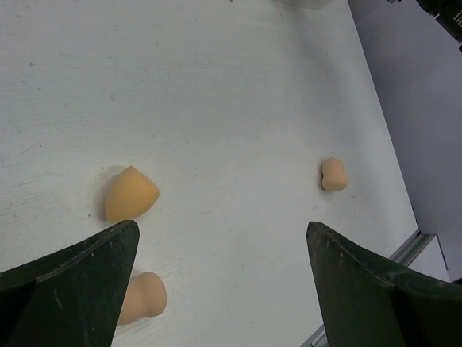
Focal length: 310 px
<question>Sideways distance, fingertips to the wedge-shaped sponge at 131,193, in cm? Use a full sentence.</question>
<answer>I need to move sideways to line up with the wedge-shaped sponge at 131,193, and the move is 8.1 cm left.</answer>
<question>Would the gripper still be short of the wedge-shaped sponge at 131,193 after advancing 10 cm in the direction it points?</question>
<answer>no</answer>
